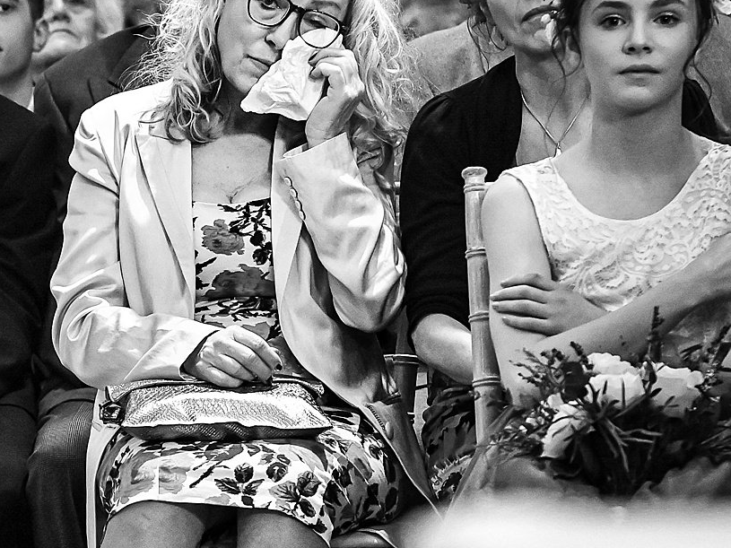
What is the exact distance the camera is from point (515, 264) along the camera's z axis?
6.38m

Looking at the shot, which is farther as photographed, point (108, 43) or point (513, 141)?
point (108, 43)

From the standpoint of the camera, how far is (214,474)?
628 centimetres

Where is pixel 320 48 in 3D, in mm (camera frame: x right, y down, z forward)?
(-79, -397, 6989)

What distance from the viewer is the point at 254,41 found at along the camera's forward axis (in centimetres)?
700

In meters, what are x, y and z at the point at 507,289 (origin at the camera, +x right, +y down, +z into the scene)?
(0.22, 0.02, 6.29)

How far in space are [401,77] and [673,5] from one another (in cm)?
96

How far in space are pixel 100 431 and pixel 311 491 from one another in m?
0.68

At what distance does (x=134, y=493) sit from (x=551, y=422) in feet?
3.20

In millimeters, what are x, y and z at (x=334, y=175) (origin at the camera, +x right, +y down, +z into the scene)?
(-54, -170, 6837)

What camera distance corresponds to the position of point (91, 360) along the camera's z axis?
6844 millimetres

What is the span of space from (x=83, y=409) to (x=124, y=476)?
116cm

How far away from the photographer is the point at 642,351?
6.03 meters

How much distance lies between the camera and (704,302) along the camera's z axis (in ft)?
20.1

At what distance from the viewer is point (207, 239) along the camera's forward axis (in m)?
7.00

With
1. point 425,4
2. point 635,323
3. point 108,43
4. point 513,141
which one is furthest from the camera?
point 425,4

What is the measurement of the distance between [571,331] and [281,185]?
955 millimetres

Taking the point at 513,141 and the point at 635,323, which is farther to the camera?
the point at 513,141

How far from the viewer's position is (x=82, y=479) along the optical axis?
7337 mm

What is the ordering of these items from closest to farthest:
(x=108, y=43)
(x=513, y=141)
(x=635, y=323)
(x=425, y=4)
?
1. (x=635, y=323)
2. (x=513, y=141)
3. (x=108, y=43)
4. (x=425, y=4)

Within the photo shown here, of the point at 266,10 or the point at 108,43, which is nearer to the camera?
the point at 266,10

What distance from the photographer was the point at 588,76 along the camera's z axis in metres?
6.58

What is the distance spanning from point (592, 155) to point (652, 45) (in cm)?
26
